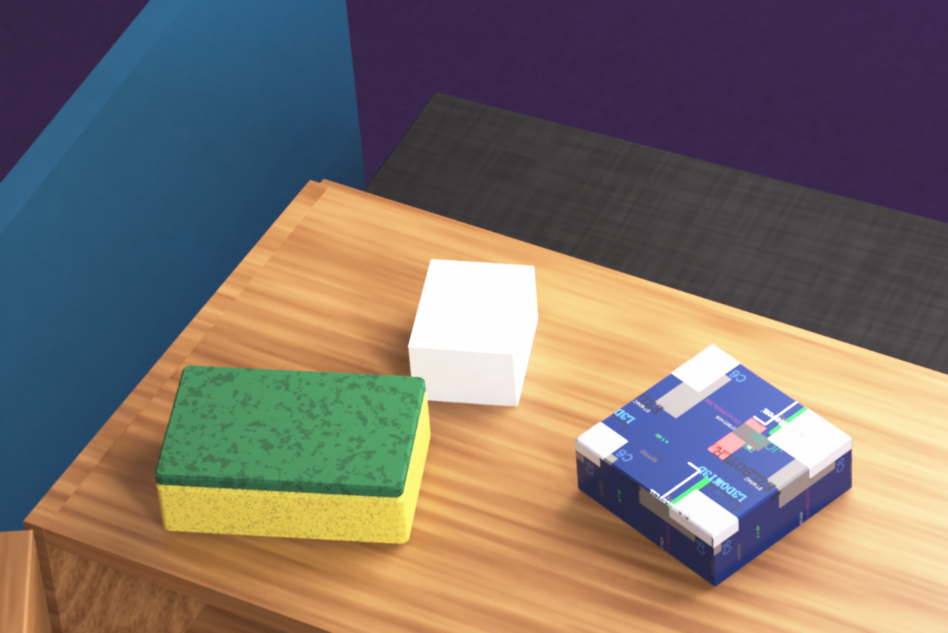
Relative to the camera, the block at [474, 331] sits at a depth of 1.72 m.
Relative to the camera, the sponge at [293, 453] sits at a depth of 1.67 m.
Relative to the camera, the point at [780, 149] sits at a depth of 3.88 m.
